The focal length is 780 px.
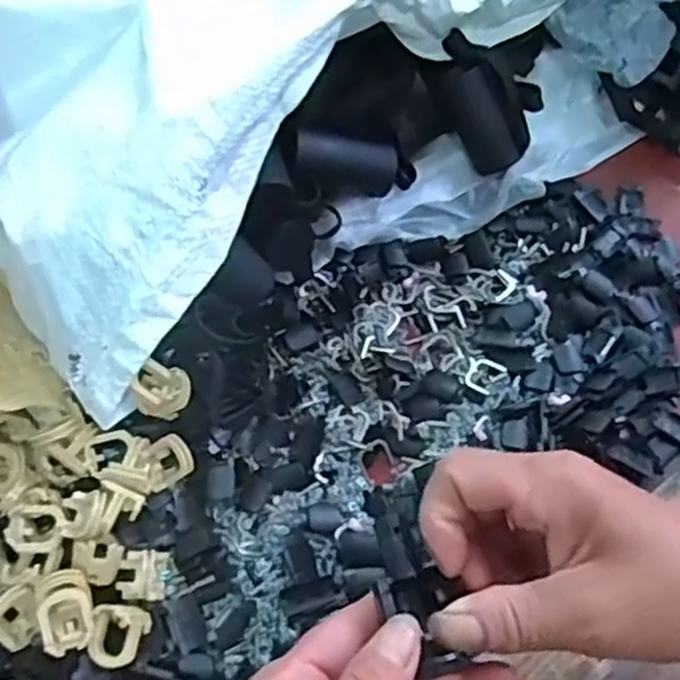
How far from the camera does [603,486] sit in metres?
0.253

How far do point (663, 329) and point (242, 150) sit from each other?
242 mm

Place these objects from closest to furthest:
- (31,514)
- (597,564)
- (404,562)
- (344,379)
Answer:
1. (597,564)
2. (404,562)
3. (31,514)
4. (344,379)

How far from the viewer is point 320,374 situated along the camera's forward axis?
1.335 ft

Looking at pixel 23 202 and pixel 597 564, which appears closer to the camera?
pixel 597 564

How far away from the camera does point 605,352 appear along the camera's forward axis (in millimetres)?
407

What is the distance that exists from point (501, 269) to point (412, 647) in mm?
240

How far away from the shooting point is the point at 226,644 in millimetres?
357

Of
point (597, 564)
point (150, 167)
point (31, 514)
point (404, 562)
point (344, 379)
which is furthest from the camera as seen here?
point (344, 379)

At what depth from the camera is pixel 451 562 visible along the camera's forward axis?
26.6cm

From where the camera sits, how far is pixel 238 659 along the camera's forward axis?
356mm

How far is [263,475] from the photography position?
386 millimetres

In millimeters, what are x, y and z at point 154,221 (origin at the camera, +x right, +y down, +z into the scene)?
(-79, -51, 331)

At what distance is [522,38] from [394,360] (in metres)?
0.210

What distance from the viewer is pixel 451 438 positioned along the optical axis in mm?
396

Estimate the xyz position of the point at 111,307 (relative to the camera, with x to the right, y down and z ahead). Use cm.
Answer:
(-10.0, -1.5, 34.2)

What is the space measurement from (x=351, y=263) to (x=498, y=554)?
20.1 cm

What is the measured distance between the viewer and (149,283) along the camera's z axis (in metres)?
0.338

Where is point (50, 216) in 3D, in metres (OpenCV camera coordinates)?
(-0.127, -0.054, 0.339)

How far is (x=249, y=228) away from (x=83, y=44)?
0.414ft

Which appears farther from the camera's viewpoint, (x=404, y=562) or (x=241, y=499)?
(x=241, y=499)

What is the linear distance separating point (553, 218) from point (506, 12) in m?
0.118

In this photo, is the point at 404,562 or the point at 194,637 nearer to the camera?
the point at 404,562
